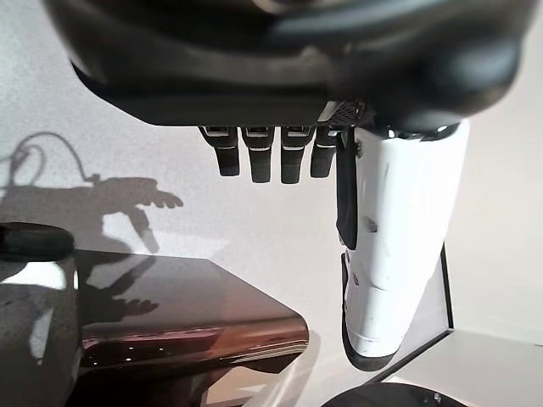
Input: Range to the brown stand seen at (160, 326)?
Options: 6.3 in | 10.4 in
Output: 10.4 in
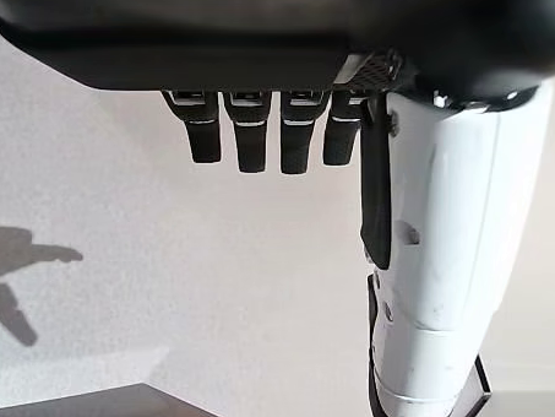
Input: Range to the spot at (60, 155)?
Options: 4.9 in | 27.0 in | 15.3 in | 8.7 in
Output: 27.0 in
